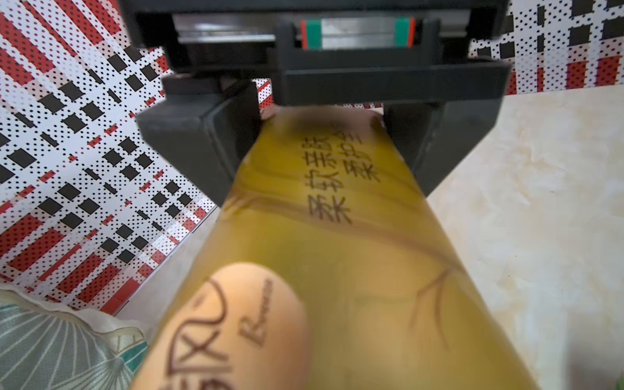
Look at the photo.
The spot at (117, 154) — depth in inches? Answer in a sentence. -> Seen from the camera, the spot at (117, 154) lies at a depth of 19.6 in.
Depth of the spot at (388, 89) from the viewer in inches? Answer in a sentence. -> The estimated depth of the spot at (388, 89) from the camera is 2.9 in.
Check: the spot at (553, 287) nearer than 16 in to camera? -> yes
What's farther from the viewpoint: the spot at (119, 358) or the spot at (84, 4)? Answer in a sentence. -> Checking the spot at (119, 358) against the spot at (84, 4), the farther from the camera turns out to be the spot at (84, 4).
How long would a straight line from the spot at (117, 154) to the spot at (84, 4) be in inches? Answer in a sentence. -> In the real scene, the spot at (117, 154) and the spot at (84, 4) are separated by 8.4 in, point to point.
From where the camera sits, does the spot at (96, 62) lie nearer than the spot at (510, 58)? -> no
